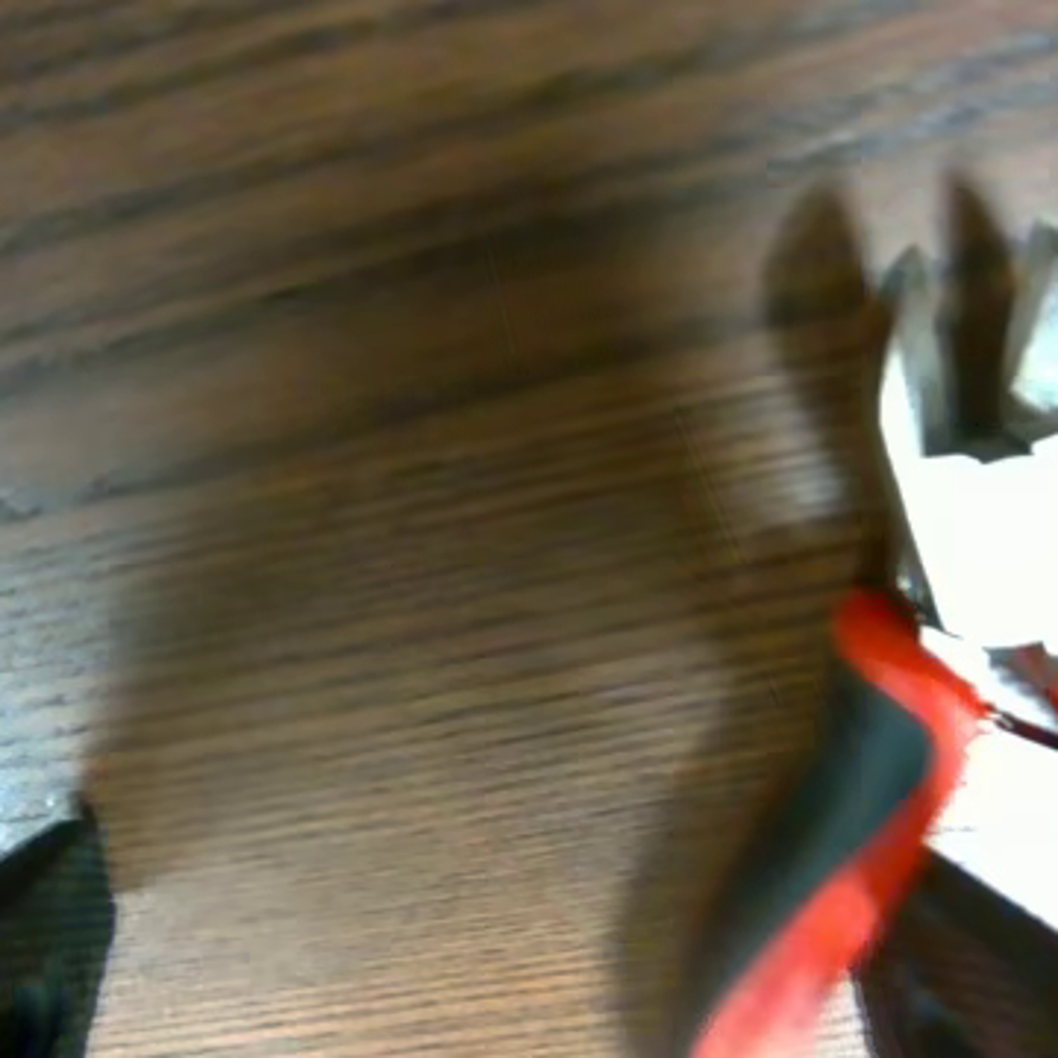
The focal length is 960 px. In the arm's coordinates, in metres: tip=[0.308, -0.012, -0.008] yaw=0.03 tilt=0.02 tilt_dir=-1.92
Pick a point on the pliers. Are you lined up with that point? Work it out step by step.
Pliers: at (1009, 574)
Going straight down, the gripper lands at: (474, 855)
Gap right in the picture: about 0.041 m
Gap up in the picture: about 0.038 m
Picture right, in the arm's axes = (cos(yaw), sin(yaw)) = (cos(0.03), sin(0.03)) = (1.000, 0.030)
Picture up, in the arm's axes = (-sin(yaw), cos(yaw)) = (-0.030, 1.000)
Move = gap right * picture right + gap up * picture up = 0.041 * (1.000, 0.030) + 0.038 * (-0.030, 1.000) = (0.040, 0.039) m
Goal = tip + move = (0.308, -0.012) + (0.040, 0.039) = (0.348, 0.027) m
Distance to move = sqrt(0.040^2 + 0.039^2) = 0.056 m
Lined up (within 0.02 m)? 0.056 >= 0.02, so no
